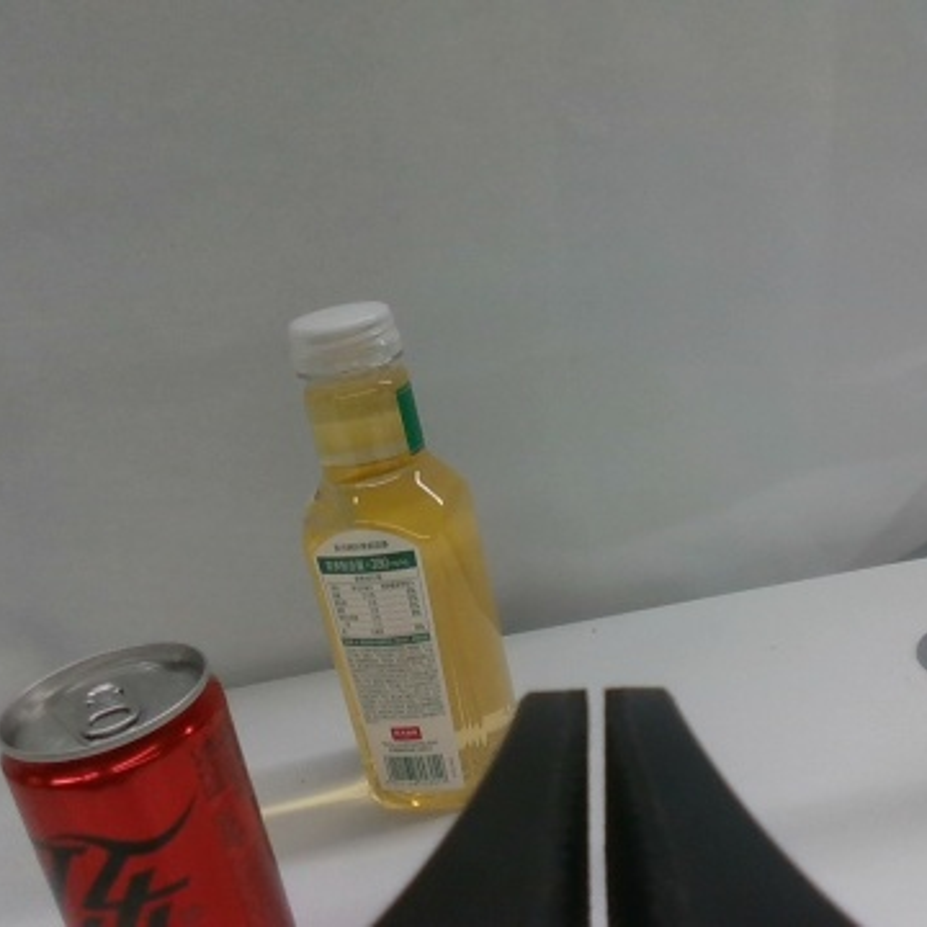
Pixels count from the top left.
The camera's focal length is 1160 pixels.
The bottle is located 32 cm from the end effector's fingertips.
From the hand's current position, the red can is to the left.
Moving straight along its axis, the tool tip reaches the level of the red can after 16 cm.
